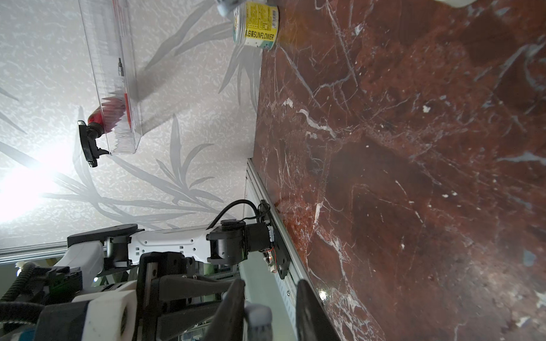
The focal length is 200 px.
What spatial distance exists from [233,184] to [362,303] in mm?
620

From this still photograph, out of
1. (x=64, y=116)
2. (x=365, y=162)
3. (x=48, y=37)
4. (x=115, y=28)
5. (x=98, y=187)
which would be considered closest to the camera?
(x=365, y=162)

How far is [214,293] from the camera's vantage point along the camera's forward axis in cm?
19.8

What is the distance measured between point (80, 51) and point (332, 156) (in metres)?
0.631

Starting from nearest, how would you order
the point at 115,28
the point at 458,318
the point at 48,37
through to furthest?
the point at 458,318 < the point at 115,28 < the point at 48,37

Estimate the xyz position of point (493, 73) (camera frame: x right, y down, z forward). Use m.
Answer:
(0.138, -0.057, 0.130)

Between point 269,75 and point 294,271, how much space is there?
42.8 centimetres

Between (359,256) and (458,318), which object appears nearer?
(458,318)

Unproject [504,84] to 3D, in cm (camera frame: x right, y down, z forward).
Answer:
(14.0, -4.9, 12.6)

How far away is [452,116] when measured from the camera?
15.1cm

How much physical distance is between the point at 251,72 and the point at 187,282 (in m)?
0.575

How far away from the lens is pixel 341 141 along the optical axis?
0.265m

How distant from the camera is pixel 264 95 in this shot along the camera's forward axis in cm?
54.5

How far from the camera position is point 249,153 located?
2.463 ft

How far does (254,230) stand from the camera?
18.97 inches

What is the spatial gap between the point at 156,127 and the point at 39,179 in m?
0.358

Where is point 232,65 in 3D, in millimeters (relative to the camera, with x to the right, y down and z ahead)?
(-122, -291, 598)

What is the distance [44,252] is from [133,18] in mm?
762

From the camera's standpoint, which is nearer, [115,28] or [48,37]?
[115,28]

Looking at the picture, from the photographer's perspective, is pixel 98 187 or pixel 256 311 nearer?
pixel 256 311

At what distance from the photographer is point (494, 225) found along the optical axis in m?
0.132

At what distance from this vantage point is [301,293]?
0.083 m

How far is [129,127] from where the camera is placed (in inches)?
19.20
